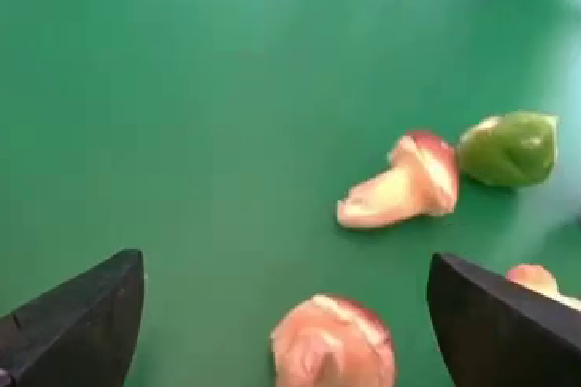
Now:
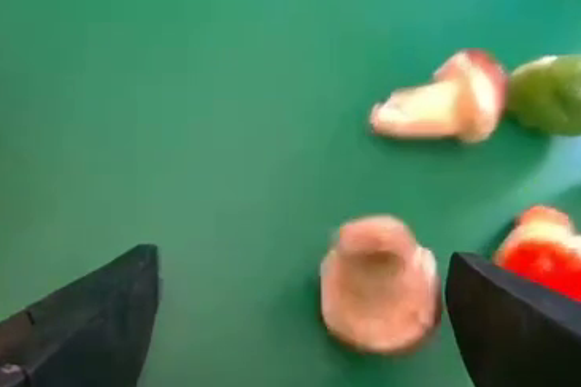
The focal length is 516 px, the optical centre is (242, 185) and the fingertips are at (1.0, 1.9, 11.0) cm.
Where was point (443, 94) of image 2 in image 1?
[399, 179]
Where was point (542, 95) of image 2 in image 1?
[494, 155]
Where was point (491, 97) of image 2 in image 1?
[443, 172]
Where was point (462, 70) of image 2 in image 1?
[411, 153]
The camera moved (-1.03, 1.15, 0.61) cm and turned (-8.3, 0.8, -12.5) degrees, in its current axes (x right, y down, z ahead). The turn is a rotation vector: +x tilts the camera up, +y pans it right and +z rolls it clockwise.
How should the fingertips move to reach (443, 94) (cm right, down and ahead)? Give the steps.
Same point in image 1: (399, 179)
Lens distortion: small
With the camera's turn undone = (399, 179) rotated by (8.3, -0.8, 12.5) degrees = (398, 138)
Shift in x = 398 − 443 = -45 px
Pixels from centre = 398 − 242 = 156 px
Depth = (focal length × move right − pixels from centre × move ahead) ÷ shift = (516 × (-1.03) − 156 × 0.61) ÷ (-45) = (-531.48 − 95.16) ÷ (-45) = -626.64 ÷ (-45) = 13.9 cm
Right of the camera = (x − centre x) × depth ÷ focal length = (443 − 242) × 13.9 ÷ 516 = 5.4 cm
Down from the camera = (y − centre y) × depth ÷ focal length = (94 − 185) × 13.9 ÷ 516 = -2.5 cm
Offset = (right, down, depth) − fingertips = (5.4, -2.5, 13.9) − (1.0, 1.9, 11.0) = (4.4, -4.4, 2.9) cm
Between the fingers? no
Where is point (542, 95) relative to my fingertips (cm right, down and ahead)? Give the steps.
Same point in image 1: (494, 155)
Lens distortion: small
With the camera's turn undone = (494, 155) rotated by (8.3, -0.8, 12.5) degrees = (497, 135)
Shift in x = 497 − 542 = -45 px
Pixels from centre = 497 − 242 = 255 px
Depth = (focal length × move right − pixels from centre × move ahead) ÷ shift = (516 × (-1.03) − 255 × 0.61) ÷ (-45) = (-531.48 − 155.55) ÷ (-45) = -687.03 ÷ (-45) = 15.3 cm
Right of the camera = (x − centre x) × depth ÷ focal length = (542 − 242) × 15.3 ÷ 516 = 8.9 cm
Down from the camera = (y − centre y) × depth ÷ focal length = (95 − 185) × 15.3 ÷ 516 = -2.7 cm
Offset = (right, down, depth) − fingertips = (8.9, -2.7, 15.3) − (1.0, 1.9, 11.0) = (7.9, -4.6, 4.3) cm
Between the fingers? no
